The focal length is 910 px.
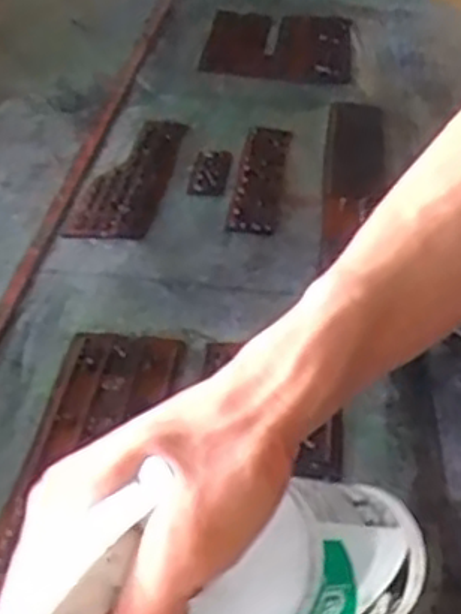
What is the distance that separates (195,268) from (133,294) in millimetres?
62

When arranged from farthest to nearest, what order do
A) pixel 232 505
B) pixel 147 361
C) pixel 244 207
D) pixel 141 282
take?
pixel 244 207 > pixel 141 282 > pixel 147 361 > pixel 232 505

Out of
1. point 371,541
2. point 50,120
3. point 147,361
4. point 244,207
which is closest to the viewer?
point 371,541

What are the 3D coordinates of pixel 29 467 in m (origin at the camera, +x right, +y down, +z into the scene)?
(-0.121, 0.097, 0.561)

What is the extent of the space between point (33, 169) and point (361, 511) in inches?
22.40

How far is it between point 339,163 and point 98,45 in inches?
15.19

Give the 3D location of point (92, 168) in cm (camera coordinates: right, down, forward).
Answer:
(-13.3, -13.4, 89.0)

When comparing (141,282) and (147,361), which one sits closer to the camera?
(147,361)

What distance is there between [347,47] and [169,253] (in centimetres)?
59.2

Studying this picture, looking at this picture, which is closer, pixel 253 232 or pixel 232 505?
pixel 232 505

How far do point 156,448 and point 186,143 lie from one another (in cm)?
67.2

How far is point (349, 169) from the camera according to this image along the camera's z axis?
90.5cm

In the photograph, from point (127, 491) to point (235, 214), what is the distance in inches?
20.90

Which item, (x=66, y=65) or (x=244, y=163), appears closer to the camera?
(x=244, y=163)

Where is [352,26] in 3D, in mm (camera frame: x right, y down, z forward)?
(175, -402, 1293)

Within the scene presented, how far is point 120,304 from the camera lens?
711 millimetres

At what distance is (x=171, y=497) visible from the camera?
306 mm

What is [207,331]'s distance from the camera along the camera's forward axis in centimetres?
67.8

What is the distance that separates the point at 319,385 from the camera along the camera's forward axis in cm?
33.5

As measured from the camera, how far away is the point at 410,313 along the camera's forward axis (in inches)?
14.18

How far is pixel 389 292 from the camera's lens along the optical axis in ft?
1.151

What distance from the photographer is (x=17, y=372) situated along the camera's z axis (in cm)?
63.7

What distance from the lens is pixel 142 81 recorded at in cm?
110.0
